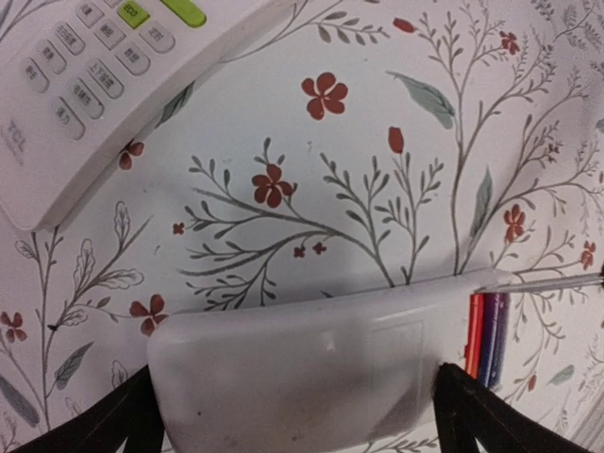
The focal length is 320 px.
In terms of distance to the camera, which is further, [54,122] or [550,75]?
[550,75]

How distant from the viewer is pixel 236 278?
0.10m

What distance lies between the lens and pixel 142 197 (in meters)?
0.09

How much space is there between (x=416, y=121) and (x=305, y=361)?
3.52 inches

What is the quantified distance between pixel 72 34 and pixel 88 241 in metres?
0.07

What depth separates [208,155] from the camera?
0.317 feet

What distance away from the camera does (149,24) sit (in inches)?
2.98

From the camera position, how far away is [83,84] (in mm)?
73

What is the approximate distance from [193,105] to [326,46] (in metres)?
0.05

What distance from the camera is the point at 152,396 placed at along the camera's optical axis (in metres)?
0.08

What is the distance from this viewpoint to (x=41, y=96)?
0.233 feet

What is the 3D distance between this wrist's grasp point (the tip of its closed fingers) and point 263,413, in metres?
0.02

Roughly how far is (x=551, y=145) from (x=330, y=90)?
0.12 metres

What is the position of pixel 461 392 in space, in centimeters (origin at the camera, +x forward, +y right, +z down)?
(7.5, 4.6, 4.8)

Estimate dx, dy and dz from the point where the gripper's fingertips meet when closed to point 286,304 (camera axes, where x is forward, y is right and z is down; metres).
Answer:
(0.009, -0.005, -0.025)

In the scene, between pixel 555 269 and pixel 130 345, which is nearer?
pixel 130 345

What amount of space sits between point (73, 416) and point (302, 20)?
6.89 inches

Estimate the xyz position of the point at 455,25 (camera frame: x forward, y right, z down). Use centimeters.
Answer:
(11.1, 6.8, -8.6)

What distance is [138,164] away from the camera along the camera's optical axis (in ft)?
0.30

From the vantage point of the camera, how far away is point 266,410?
8.3 cm

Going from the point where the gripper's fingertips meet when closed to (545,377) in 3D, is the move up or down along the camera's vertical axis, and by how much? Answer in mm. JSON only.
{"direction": "down", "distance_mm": 34}

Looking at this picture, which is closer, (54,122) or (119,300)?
(54,122)

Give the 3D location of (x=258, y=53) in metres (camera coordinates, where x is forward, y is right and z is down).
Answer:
(0.098, -0.014, -0.057)

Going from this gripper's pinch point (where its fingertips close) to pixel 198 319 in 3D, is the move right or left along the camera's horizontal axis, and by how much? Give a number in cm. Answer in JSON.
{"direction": "left", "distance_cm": 2.9}

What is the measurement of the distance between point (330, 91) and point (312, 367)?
0.09 metres
